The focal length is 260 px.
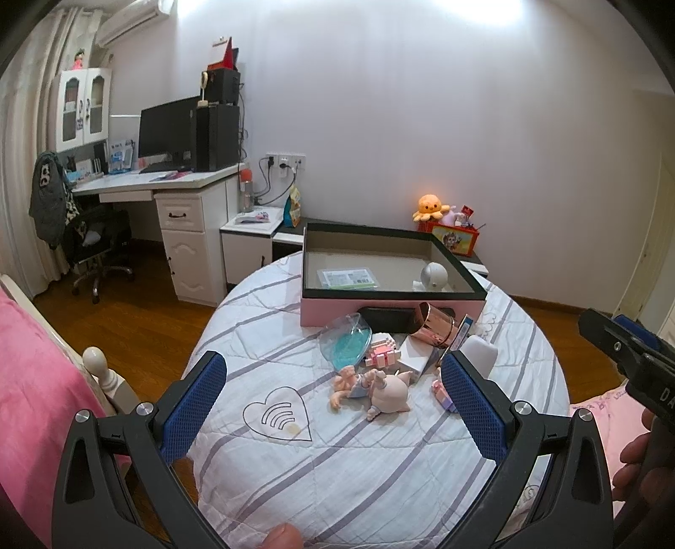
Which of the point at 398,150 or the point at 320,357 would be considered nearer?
the point at 320,357

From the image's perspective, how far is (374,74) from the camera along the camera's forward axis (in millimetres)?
1108

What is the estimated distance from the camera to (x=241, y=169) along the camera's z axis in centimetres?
137.2

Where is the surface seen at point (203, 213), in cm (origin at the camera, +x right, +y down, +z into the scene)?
(-60.0, -30.1, 109.6)

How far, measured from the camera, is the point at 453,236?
132.1 centimetres

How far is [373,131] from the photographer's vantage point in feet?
4.223

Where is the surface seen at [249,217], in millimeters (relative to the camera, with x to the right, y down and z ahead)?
(-436, -321, 1315)

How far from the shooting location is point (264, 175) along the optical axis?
147.3cm

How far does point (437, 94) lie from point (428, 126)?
21.7 centimetres

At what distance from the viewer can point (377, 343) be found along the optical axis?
0.293 metres

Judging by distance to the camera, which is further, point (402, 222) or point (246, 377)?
point (402, 222)

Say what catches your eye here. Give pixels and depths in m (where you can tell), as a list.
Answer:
- table (338, 465): 0.186 m
- pink bed (30, 401)
- pink pig toy (388, 391): 0.232 m
- baby doll (348, 382): 0.249 m
- rose-gold cup (433, 325): 0.290 m
- desk (177, 186): 1.013 m

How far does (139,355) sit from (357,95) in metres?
1.795

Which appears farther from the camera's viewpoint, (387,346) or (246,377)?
(387,346)

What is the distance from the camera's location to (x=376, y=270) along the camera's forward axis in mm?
483

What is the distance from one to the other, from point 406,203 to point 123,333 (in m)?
1.818

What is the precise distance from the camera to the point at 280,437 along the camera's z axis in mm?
204

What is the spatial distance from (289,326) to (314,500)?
0.222 metres
